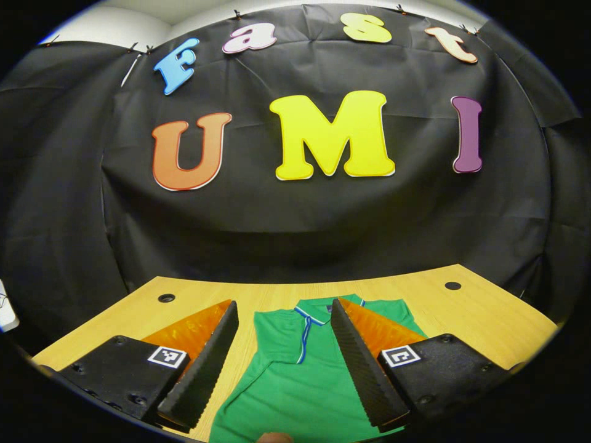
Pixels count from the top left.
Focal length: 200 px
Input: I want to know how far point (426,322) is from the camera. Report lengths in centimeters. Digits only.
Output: 30.5
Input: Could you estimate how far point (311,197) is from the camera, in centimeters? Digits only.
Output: 51.6
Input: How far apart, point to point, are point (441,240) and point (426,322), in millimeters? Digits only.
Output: 319
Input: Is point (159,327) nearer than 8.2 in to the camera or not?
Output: nope
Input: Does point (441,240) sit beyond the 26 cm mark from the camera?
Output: yep
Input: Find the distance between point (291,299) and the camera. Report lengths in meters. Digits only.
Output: 0.482
